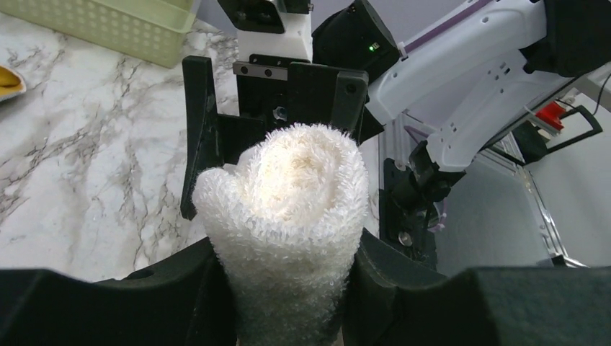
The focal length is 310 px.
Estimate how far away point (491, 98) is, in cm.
39.4
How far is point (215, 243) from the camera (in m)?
0.09
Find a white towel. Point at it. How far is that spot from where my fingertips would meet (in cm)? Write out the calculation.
Where the fingertips would meet: pixel (293, 215), depth ≈ 14.9 cm
White towel: pixel (283, 208), depth ≈ 8.5 cm
Forward = object depth - fingertip depth = 8.5 - 14.9 = -6.4 cm
Right of the fingertips ≈ 0.1 cm
Down from the fingertips ≈ -1.0 cm
Distance = √(forward² + right² + down²) = √((-6.4)² + 0.1² + (-1.0)²) = 6.5 cm
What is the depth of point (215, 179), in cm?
8.9
